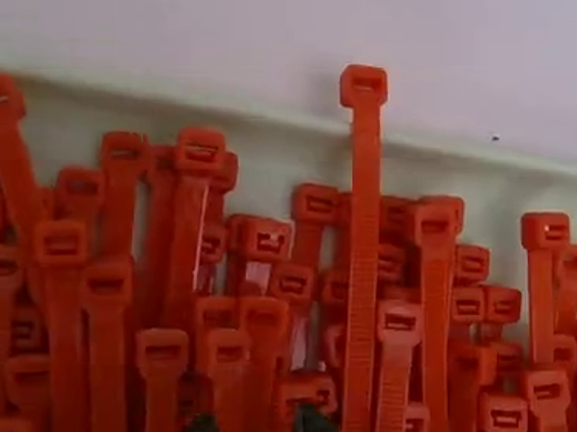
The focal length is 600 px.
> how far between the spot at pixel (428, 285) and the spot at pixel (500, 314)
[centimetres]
2.4
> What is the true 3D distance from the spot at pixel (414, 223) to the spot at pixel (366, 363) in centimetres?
3.0
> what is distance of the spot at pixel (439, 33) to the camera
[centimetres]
15.1
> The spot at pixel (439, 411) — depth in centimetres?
12.5
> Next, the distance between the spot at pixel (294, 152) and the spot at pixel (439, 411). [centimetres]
6.2
